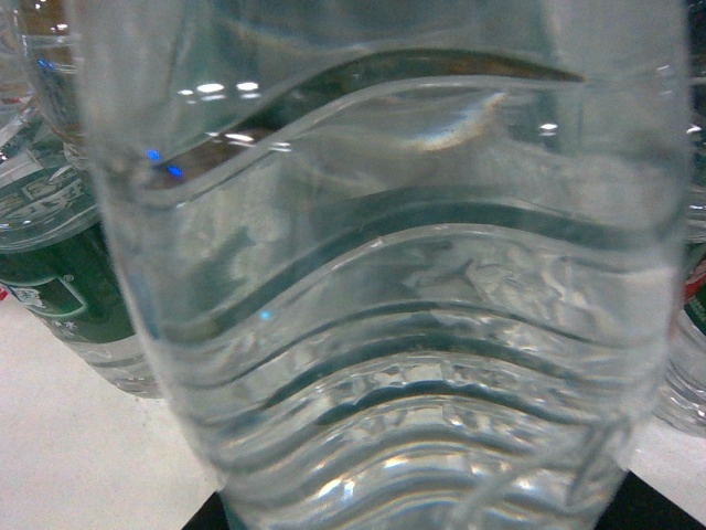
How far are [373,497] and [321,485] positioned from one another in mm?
11

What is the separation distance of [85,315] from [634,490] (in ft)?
0.554

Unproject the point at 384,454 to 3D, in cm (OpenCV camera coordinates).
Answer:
(0.6, 4.5, 11.0)

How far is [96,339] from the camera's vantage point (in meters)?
0.168

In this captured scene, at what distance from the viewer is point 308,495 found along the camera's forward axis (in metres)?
0.085

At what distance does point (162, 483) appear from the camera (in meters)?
0.232

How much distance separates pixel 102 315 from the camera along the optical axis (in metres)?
0.159

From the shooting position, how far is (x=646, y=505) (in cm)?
6.9

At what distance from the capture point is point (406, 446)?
0.382 ft

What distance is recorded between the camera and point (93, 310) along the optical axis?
15.7 cm

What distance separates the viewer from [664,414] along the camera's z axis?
181 millimetres

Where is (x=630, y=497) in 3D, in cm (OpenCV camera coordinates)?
(4.4, 3.6, 7.1)

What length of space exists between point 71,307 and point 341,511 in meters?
0.125

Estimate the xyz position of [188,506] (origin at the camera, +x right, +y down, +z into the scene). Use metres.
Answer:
(-0.083, 0.111, 0.211)

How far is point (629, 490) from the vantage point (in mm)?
72
